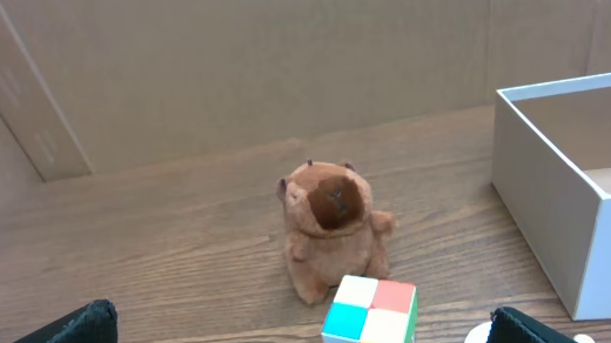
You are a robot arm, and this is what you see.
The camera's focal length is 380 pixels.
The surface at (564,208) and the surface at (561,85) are 162mm apart.
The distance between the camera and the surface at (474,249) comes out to 329mm.
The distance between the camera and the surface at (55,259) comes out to 453mm.
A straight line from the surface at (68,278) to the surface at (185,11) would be 369mm long.
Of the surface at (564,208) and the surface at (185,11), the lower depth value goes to the surface at (564,208).
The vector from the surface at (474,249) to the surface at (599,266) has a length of 109mm.
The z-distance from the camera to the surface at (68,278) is 412mm.
